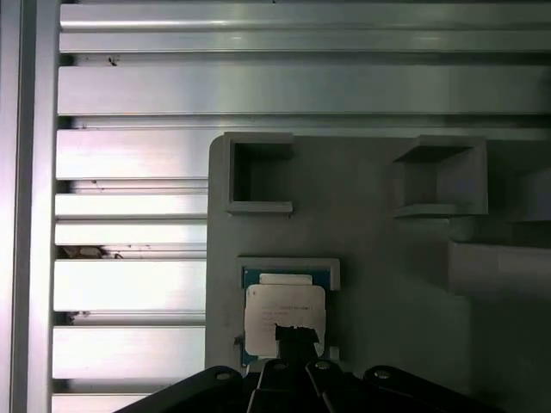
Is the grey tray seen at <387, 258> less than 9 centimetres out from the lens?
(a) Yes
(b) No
b
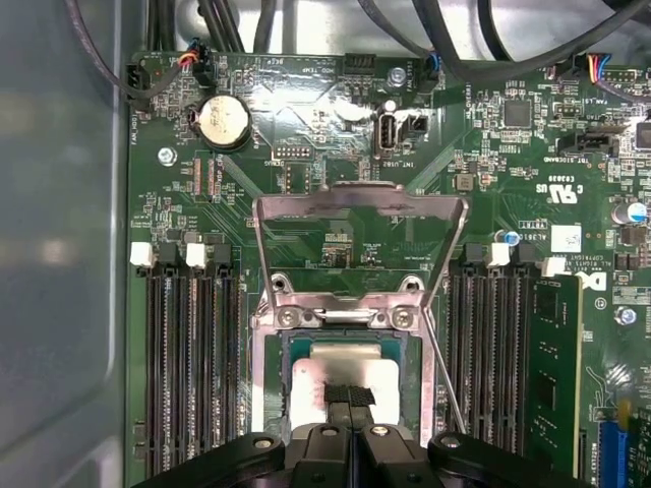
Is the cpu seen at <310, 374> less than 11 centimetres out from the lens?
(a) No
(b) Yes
a
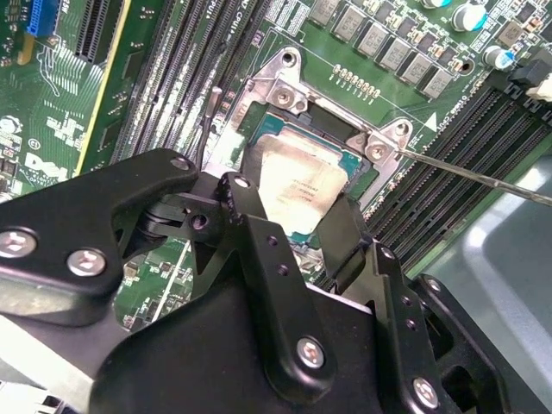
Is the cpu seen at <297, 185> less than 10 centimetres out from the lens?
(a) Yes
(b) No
b
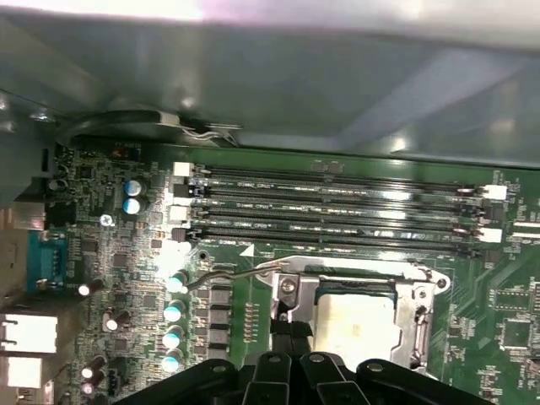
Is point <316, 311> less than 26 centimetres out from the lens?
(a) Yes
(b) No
a
